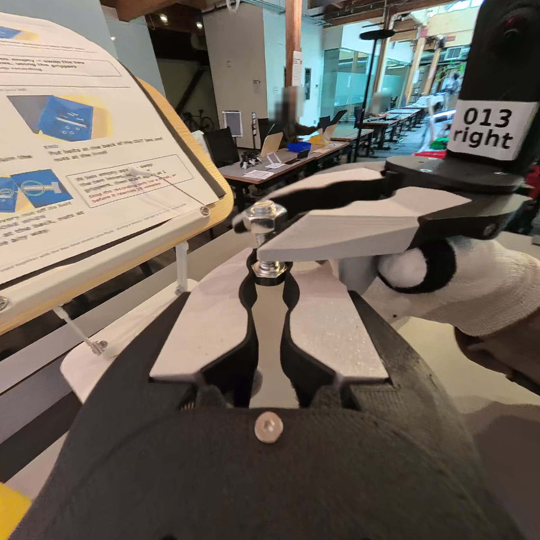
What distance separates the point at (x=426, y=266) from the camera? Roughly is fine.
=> The depth is 11 cm.
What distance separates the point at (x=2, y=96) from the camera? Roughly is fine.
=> The depth is 22 cm.
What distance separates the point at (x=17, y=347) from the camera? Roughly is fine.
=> The depth is 166 cm.
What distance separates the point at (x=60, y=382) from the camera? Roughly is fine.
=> The depth is 30 cm.
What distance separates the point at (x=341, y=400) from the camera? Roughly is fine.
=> The depth is 6 cm.
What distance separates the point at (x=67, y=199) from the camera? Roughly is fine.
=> The depth is 22 cm.
